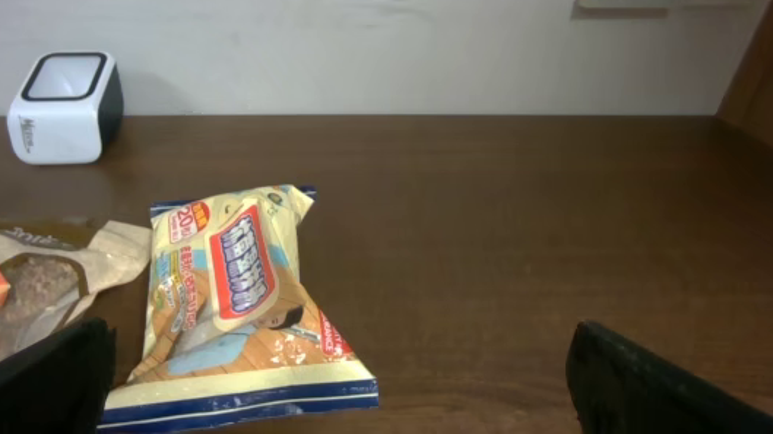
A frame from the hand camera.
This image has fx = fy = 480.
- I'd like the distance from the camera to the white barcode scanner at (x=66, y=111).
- About 47.7 centimetres.
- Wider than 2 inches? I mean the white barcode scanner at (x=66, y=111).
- yes
